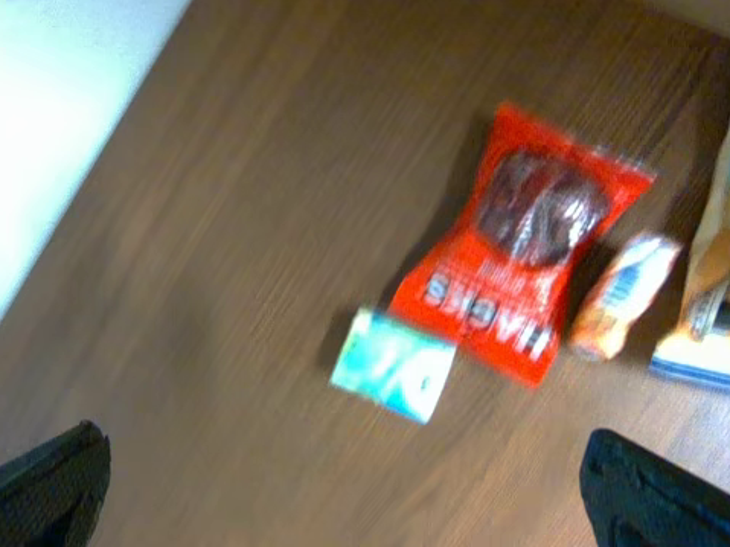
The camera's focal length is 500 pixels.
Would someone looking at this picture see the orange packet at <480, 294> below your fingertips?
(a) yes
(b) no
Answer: (b)
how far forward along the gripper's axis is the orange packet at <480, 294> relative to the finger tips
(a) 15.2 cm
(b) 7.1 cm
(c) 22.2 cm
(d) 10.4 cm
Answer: (c)
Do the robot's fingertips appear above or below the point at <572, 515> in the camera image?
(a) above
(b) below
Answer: (a)
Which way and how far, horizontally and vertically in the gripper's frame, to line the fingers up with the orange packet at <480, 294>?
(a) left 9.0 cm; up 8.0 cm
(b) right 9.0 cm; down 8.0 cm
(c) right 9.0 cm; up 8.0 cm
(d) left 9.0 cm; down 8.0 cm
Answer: (b)
